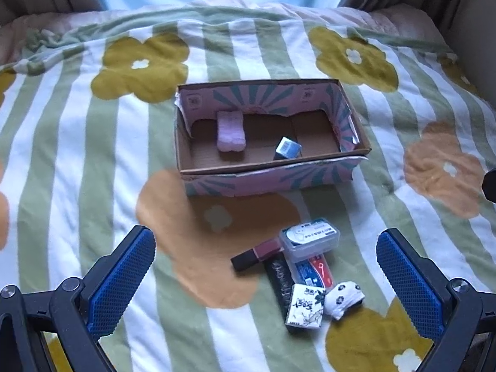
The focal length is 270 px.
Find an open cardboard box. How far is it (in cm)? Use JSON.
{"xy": [271, 173], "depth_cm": 42.0}
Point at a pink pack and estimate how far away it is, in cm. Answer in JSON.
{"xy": [230, 131], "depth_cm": 48.6}
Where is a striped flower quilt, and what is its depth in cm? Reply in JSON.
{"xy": [52, 148], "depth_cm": 41.4}
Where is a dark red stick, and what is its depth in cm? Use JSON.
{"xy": [256, 256], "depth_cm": 38.1}
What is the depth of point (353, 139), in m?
0.469
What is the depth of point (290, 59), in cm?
65.2
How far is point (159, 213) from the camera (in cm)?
41.3
